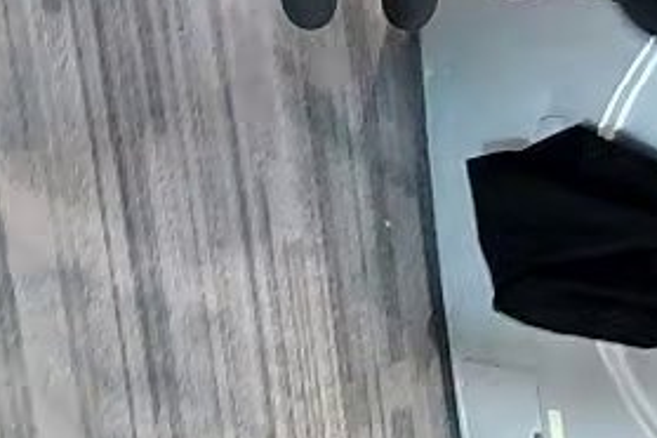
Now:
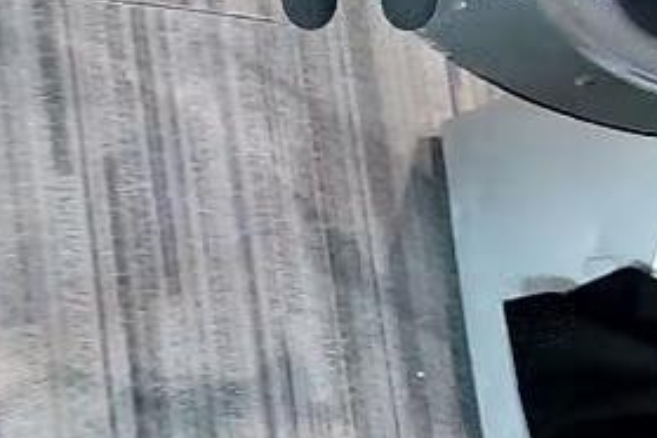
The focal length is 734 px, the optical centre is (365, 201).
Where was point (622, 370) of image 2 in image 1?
[565, 212]
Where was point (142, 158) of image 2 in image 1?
[127, 2]
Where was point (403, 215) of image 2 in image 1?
[378, 76]
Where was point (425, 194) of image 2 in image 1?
[399, 57]
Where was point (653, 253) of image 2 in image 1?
[601, 113]
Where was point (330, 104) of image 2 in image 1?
out of view
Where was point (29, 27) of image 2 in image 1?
out of view
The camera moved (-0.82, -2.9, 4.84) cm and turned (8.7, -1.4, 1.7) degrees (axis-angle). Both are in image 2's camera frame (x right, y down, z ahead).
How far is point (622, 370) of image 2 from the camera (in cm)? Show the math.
Same point in image 1: (565, 212)
Lens distortion: small
Corrected for the turn = (565, 212) rotated by (-8.7, 1.4, -1.7) degrees = (589, 319)
Parallax in y = 319 - 370 = -51 px
Pixels from centre = 319 - 201 = 118 px
Depth = (focal length * move down - pixels from centre * move ahead) / parallax = (734 * (-2.9) - 118 * 4.84) / (-51) = (-2128.6 - 571.12) / (-51) = -2699.72 / (-51) = 52.9 cm
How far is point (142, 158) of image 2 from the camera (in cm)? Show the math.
Same point in image 1: (127, 2)
Lens distortion: small
Corrected for the turn = (127, 2) rotated by (-8.7, 1.4, -1.7) degrees = (149, 125)
Parallax in y = 125 - 158 = -33 px
Pixels from centre = 125 - 201 = -76 px
Depth = (focal length * move down - pixels from centre * move ahead) / parallax = (734 * (-2.9) - (-76) * 4.84) / (-33) = (-2128.6 - (-367.84)) / (-33) = -1760.76 / (-33) = 53.4 cm
